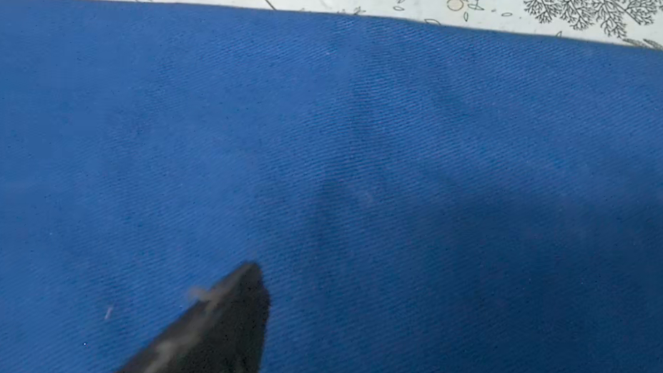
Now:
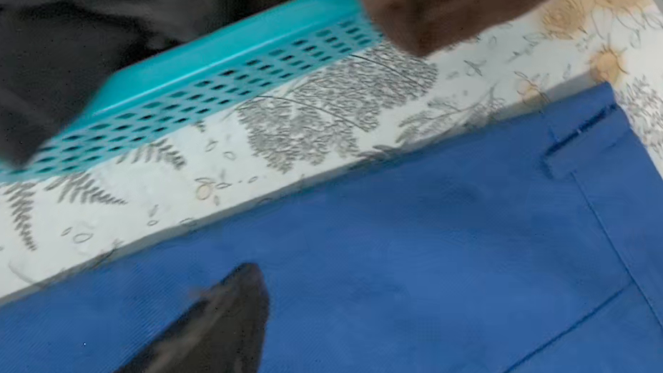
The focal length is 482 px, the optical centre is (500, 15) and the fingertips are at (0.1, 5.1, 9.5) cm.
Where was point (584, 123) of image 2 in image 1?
out of view
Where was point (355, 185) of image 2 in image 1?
[628, 58]
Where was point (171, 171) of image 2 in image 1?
out of view
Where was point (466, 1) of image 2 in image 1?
out of view
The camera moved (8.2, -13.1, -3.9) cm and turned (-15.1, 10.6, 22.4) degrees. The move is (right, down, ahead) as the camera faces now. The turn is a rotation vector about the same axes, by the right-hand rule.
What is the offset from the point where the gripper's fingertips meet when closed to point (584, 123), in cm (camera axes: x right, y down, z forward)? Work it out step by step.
Same point in image 1: out of view, so can't triangulate
Estimated depth ≈ 25.0 cm
Right of the camera ≈ 4.4 cm
Down from the camera ≈ 5.2 cm
From the fingertips = (right, down, depth) - fingertips = (4.4, 5.2, 25.0) - (0.1, 5.1, 9.5) = (4.3, 0.1, 15.5) cm
Would the fingertips close on that exact spot? no
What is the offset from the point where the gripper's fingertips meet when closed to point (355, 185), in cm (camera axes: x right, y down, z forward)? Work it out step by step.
Same point in image 1: (628, 58)
Lens distortion: small
With the camera's turn undone = (628, 58) rotated by (15.1, -10.6, -22.4) degrees = (521, -101)
Disparity in y = -101 - 185 = -286 px
Pixels from centre = -101 - 15 = -116 px
Depth = (focal length * move down - pixels from centre * move ahead) / disparity = (482 * (-13.1) - (-116) * (-3.9)) / (-286) = (-6314.2 - 452.4) / (-286) = -6766.6 / (-286) = 23.7 cm
Right of the camera ≈ -7.1 cm
Down from the camera ≈ 7.8 cm
From the fingertips = (right, down, depth) - fingertips = (-7.1, 7.8, 23.7) - (0.1, 5.1, 9.5) = (-7.2, 2.7, 14.2) cm
Would the fingertips close on that exact spot? no
